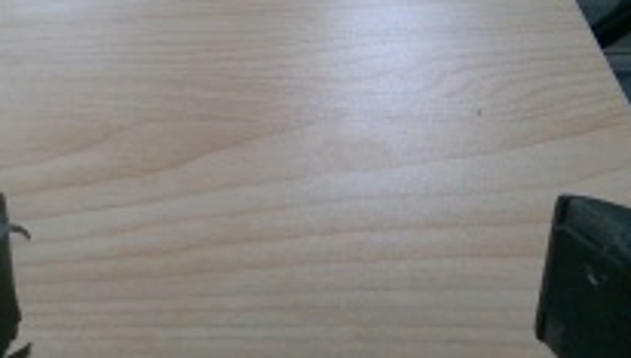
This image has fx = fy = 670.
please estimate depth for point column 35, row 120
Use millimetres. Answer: 201 mm
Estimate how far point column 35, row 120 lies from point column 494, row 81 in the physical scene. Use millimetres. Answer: 142 mm
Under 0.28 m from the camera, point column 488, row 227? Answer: Yes
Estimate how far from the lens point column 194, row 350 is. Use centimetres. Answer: 14.0 cm
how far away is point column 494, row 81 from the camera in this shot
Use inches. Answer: 8.3 in
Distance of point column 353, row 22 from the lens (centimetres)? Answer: 23.9 cm
